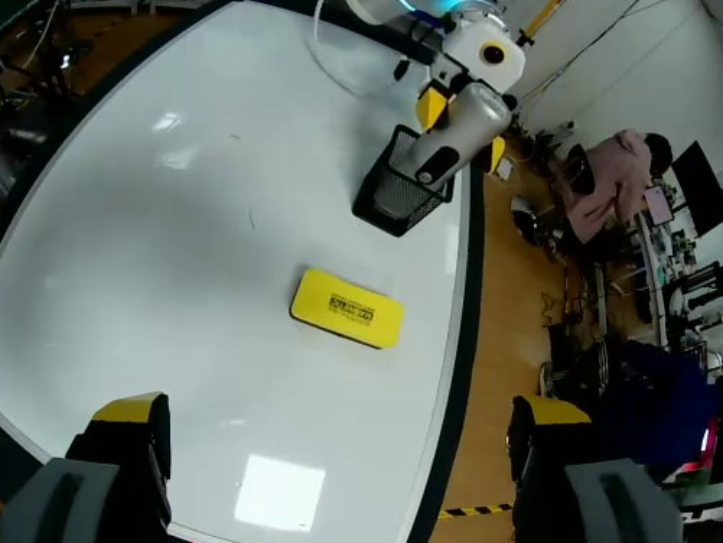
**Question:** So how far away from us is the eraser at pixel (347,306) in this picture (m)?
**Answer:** 0.296 m

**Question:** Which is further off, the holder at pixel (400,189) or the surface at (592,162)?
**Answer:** the surface at (592,162)

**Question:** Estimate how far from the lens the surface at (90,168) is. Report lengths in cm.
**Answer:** 24.4 cm

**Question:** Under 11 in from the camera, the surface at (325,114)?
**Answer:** no

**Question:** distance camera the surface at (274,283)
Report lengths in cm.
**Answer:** 29.8 cm

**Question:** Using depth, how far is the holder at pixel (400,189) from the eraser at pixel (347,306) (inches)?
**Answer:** 5.0 in

